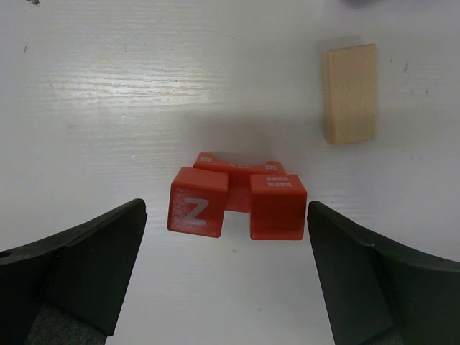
To grab the pale tan block seen at [348, 67] from the side while staying clear of the red-orange block seen at [198, 190], approach from its left or right side, camera's view? Answer: right
Using the usual image convention with the origin at the top-left corner, which has a smaller row index: the pale tan block seen at [348, 67] or the red-orange block seen at [198, 190]? Answer: the pale tan block
Would telling the robot to swing its gripper leftward in the camera frame send it toward it or away from it, with respect to the pale tan block seen at [348, 67]? Answer: away from it
